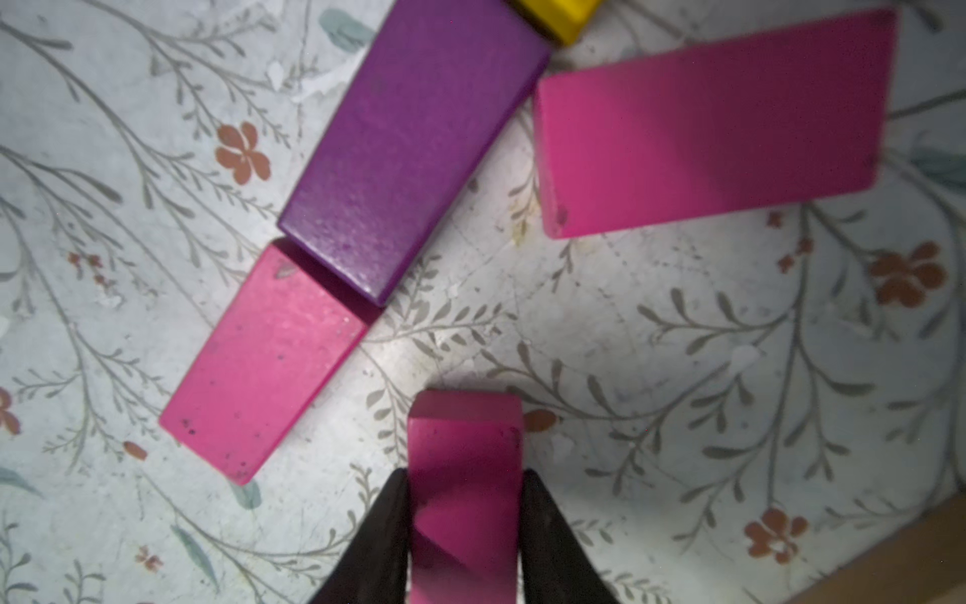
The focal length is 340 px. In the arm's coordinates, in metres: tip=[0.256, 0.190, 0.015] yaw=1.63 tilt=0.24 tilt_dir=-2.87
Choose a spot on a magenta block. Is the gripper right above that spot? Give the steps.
Magenta block: pixel (464, 434)
Going straight down, the gripper lands at: (469, 489)
Offset right in the picture ≈ -0.001 m
Offset up in the picture ≈ 0.023 m
Picture right, in the arm's axes = (cos(yaw), sin(yaw)) = (cos(1.63), sin(1.63)) = (-0.059, 0.998)
Picture up, in the arm's axes = (-sin(yaw), cos(yaw)) = (-0.998, -0.059)
Move = offset right × picture right + offset up × picture up = -0.001 × (-0.059, 0.998) + 0.023 × (-0.998, -0.059) = (-0.023, -0.002) m
Goal = tip + move = (0.256, 0.190) + (-0.023, -0.002) = (0.233, 0.188) m
Length of the move = √((-0.023)² + (-0.002)²) = 0.023 m
Lined up (within 0.02 m)? 0.023 ≥ 0.02, so no
